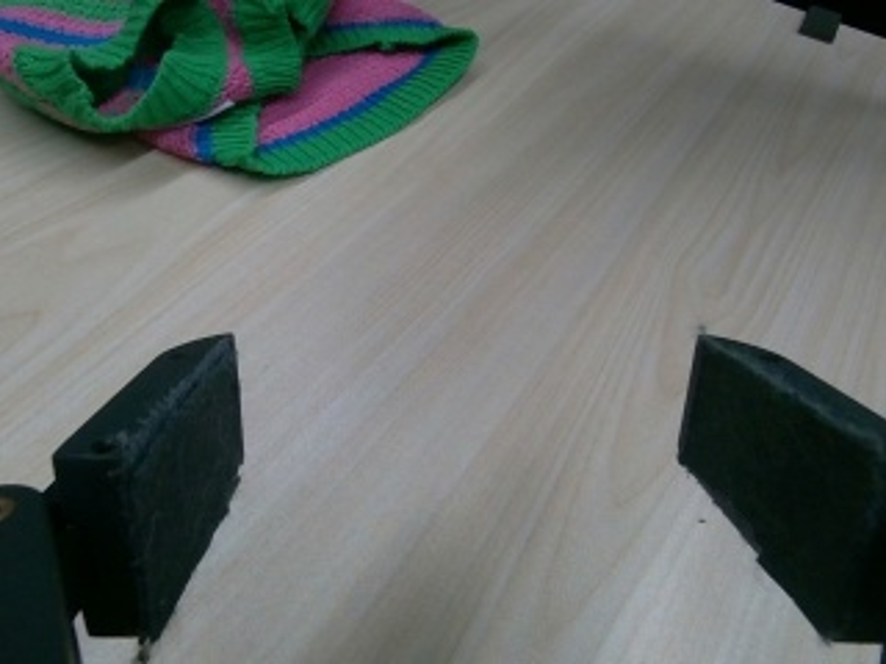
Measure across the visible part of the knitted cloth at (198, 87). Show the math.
Actual size ≈ 17.8 cm
Endpoints: (4, 87), (449, 87)
Size in pixels = 449 - 4 = 445 px
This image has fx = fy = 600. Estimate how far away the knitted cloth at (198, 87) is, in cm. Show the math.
Distance = focal length · actual size / size in pixels = 600 · 17.8 / 445 = 24.0 cm
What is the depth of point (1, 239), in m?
0.197
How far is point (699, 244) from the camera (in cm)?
23.3
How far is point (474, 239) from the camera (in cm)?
22.2
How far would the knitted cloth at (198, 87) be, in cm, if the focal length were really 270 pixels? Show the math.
Distance = focal length · actual size / size in pixels = 270 · 17.8 / 445 = 10.8 cm
